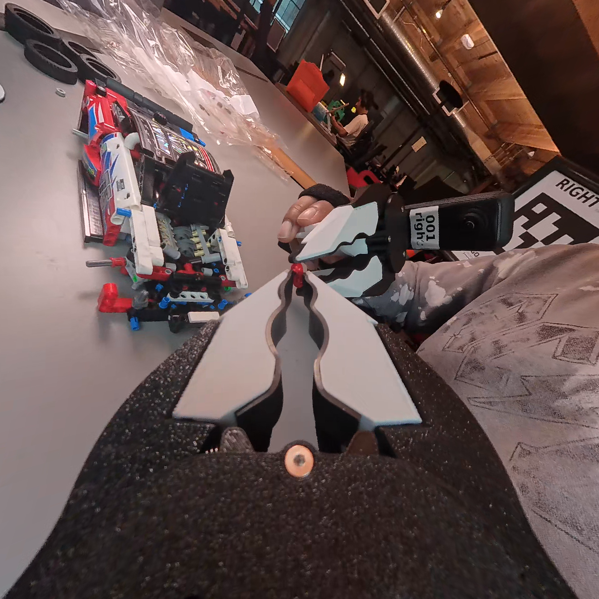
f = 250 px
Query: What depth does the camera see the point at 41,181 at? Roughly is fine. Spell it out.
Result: Eight inches
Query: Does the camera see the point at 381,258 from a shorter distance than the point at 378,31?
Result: Yes
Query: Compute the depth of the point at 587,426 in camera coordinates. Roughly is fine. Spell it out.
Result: Seven inches
